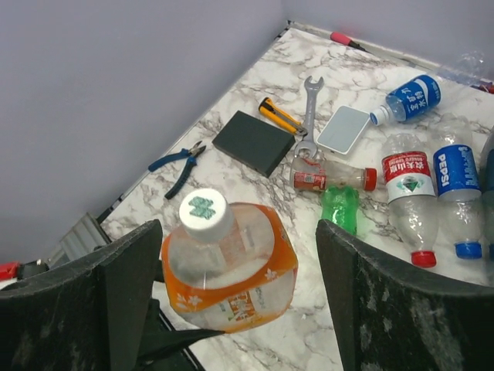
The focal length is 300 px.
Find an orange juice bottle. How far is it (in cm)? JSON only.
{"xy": [230, 263], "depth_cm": 19.7}
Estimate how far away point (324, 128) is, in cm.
60.6
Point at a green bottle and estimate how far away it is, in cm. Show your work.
Pixel: (338, 201)
Edges: (323, 209), (357, 210)
Size in pixels = √((357 − 323)² + (210 − 209)²) = 34 px
Actual size ≈ 5.4 cm
Depth = focal length × actual size ÷ size in pixels = 300 × 5.4 ÷ 34 = 47.6 cm
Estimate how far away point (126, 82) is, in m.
0.631
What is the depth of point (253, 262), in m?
0.203
